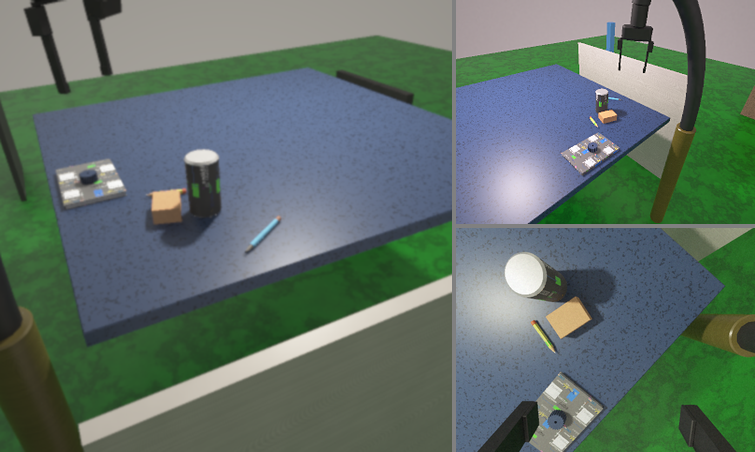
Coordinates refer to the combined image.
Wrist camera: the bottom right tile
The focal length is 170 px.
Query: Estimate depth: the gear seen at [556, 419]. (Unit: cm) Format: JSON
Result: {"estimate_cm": 39}
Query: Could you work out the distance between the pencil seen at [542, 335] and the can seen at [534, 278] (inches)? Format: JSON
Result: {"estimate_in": 6}
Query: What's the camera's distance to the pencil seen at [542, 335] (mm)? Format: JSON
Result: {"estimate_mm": 383}
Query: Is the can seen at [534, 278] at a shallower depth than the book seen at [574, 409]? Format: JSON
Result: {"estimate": true}
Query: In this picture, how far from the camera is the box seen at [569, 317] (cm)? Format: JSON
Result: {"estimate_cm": 35}
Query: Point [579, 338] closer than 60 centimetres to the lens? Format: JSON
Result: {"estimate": true}
